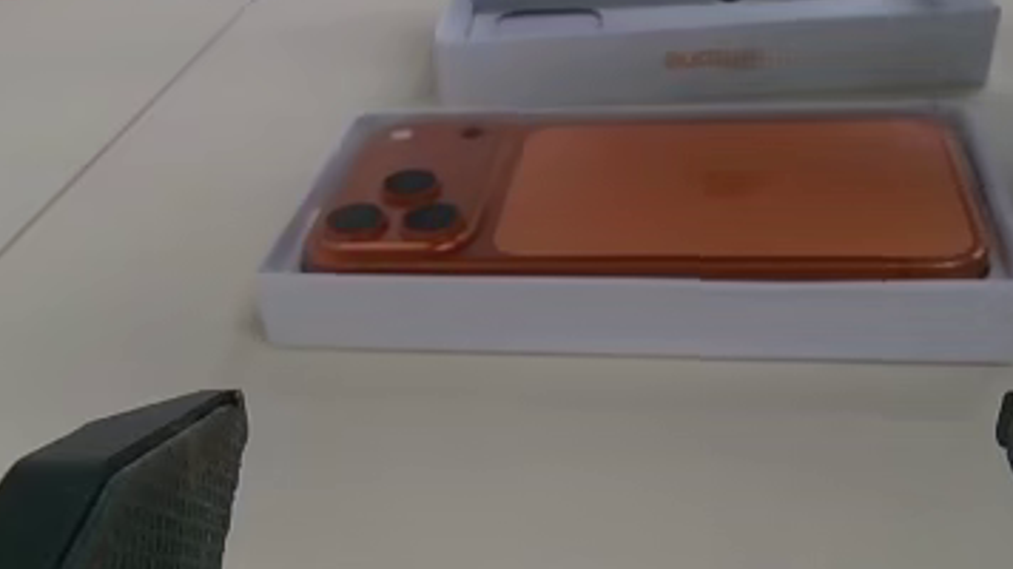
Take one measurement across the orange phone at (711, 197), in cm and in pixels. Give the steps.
True size ≈ 15.6 cm
Opposite edges: (328, 197), (977, 197)
Size in pixels = 977 − 328 = 649 px
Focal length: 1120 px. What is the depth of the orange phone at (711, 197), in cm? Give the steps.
Depth = focal length × true size ÷ size in pixels = 1120 × 15.6 ÷ 649 = 26.9 cm
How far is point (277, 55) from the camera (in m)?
0.429
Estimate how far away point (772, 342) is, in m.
0.249
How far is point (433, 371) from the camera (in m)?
0.260
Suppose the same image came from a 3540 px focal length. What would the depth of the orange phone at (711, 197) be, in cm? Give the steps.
Depth = focal length × true size ÷ size in pixels = 3540 × 15.6 ÷ 649 = 85.1 cm
